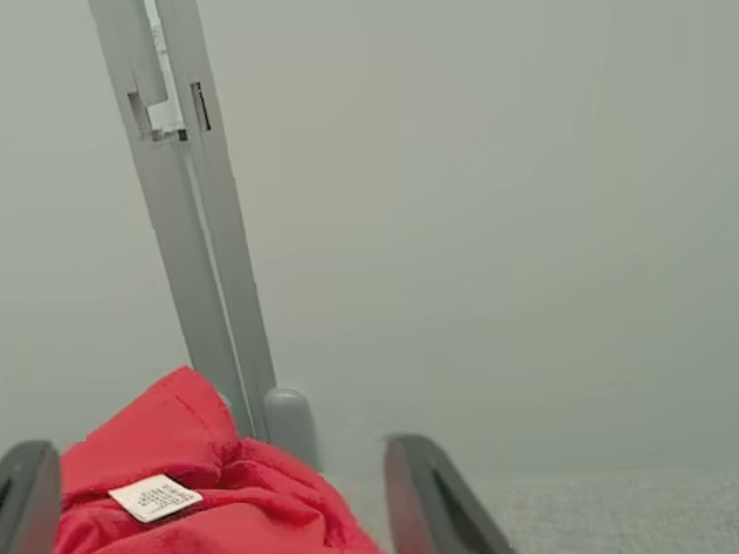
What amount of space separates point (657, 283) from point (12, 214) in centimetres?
50.1

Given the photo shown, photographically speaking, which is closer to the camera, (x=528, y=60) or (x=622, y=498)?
(x=622, y=498)

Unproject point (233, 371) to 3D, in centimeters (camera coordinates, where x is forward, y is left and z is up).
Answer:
(70.8, 11.6, -8.1)

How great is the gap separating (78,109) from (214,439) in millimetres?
367

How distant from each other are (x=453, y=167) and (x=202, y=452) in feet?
1.073

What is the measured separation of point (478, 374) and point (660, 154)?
7.86 inches

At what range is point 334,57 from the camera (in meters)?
0.592

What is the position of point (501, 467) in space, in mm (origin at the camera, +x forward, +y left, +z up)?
(703, -109, -159)

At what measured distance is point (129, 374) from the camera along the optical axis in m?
0.715

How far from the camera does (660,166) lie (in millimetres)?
597

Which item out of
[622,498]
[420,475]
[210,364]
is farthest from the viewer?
[210,364]

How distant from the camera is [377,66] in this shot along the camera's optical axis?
59.2cm

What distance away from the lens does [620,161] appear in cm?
59.9

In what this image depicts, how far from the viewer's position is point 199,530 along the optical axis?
0.867 ft

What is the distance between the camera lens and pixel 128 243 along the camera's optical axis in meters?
0.667

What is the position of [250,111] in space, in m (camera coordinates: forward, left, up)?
(0.614, 0.087, 0.120)

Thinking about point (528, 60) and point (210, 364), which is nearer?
point (528, 60)

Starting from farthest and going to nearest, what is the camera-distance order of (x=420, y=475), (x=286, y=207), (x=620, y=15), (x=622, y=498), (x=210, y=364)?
(x=210, y=364) → (x=286, y=207) → (x=620, y=15) → (x=622, y=498) → (x=420, y=475)

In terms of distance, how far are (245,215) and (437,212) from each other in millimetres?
144

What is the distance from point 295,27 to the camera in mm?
588

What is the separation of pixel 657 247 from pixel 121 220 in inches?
15.59

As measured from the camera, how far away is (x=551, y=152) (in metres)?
0.602
